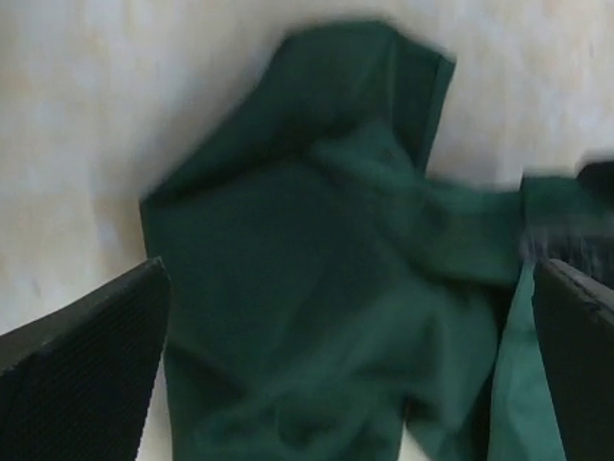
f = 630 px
the cloth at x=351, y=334 distance along gripper axis: 2.0 centimeters
